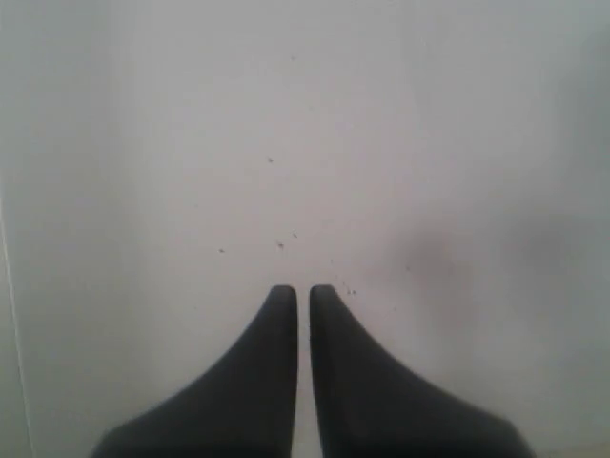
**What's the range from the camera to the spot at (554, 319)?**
Roughly 69.2 centimeters

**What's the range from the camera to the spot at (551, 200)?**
Roughly 66.0 centimeters

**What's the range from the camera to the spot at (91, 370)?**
Roughly 64.7 centimeters

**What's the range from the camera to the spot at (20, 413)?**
Roughly 65.3 centimeters

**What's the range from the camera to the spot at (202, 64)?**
Roughly 57.7 centimeters

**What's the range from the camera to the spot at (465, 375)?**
Roughly 69.2 centimeters

